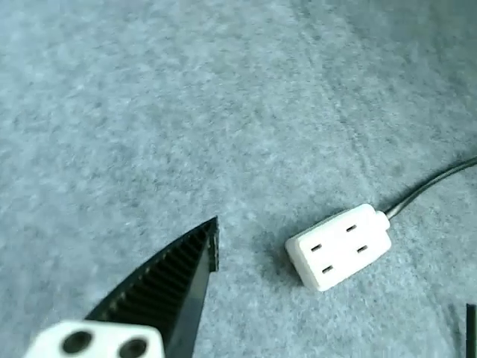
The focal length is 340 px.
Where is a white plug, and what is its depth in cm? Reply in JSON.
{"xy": [329, 253], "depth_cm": 17.2}
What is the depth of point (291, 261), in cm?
18.9
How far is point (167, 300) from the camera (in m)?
0.089
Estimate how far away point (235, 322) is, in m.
0.179
